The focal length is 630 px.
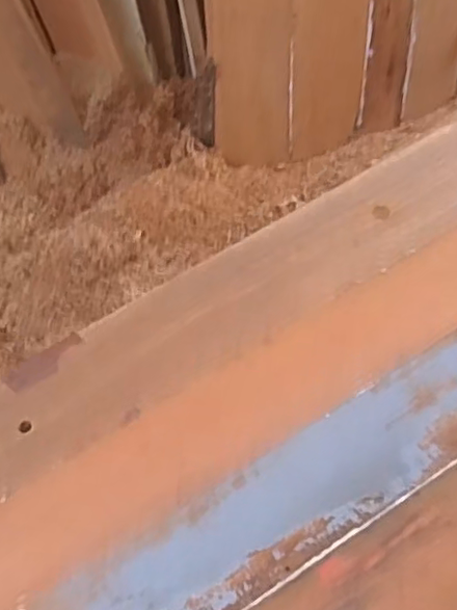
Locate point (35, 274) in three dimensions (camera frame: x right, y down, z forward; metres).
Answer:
(-0.369, -0.053, 1.233)

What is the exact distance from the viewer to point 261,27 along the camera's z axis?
3.931 ft

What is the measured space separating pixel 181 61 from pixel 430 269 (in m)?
0.820

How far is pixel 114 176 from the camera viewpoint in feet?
4.198

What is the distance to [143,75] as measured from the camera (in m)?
1.320

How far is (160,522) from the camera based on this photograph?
66.7cm

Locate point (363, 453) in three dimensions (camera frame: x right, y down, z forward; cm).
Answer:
(14.9, 16.6, 68.9)

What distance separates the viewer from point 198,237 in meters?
1.192

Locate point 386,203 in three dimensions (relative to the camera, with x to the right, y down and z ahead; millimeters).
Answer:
(214, -134, 864)

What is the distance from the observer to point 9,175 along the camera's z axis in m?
1.232

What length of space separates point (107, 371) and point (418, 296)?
1.285ft

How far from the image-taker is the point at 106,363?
2.517 feet

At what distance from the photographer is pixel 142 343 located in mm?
777

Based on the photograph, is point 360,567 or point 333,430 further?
point 333,430

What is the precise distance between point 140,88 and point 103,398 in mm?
794

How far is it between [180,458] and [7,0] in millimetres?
805

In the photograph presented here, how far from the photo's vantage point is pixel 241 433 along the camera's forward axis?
70.8cm

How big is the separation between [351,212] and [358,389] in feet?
0.854

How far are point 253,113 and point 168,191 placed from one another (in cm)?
23.9

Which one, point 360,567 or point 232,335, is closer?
point 360,567
